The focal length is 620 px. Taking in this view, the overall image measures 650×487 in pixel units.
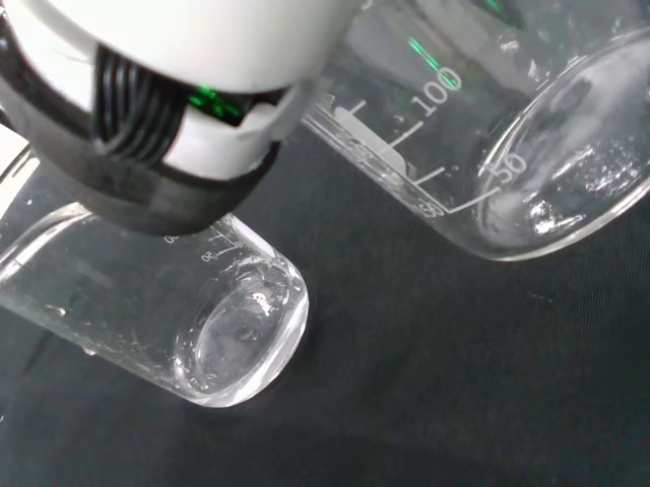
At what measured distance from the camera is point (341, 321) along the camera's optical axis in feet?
0.70

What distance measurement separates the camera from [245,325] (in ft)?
0.68

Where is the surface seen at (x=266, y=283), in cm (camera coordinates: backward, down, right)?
(-21.4, 1.4, -2.1)

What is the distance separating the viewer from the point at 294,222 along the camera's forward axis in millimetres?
265

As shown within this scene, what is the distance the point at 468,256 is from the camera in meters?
0.20

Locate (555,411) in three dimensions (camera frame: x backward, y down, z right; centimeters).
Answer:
(-15.2, 4.1, 5.5)

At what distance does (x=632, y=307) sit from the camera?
15.5cm

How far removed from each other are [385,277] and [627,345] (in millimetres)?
82

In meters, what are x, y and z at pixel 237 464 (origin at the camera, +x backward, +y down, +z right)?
(-0.204, 0.072, -0.030)

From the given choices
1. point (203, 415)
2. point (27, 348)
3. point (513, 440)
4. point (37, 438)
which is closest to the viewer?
point (513, 440)

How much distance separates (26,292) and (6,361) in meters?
0.22

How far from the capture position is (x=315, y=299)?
228 millimetres

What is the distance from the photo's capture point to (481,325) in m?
0.18

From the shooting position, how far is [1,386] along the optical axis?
34.4cm

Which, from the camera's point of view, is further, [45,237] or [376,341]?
[376,341]

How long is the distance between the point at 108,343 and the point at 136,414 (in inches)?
3.05

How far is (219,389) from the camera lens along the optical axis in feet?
0.70

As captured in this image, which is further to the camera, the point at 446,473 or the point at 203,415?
the point at 203,415

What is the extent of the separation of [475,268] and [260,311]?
0.07m

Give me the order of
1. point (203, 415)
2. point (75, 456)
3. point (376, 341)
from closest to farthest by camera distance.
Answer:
point (376, 341)
point (203, 415)
point (75, 456)

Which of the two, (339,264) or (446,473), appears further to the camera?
(339,264)

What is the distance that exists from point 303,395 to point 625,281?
103mm

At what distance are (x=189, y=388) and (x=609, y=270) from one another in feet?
0.45
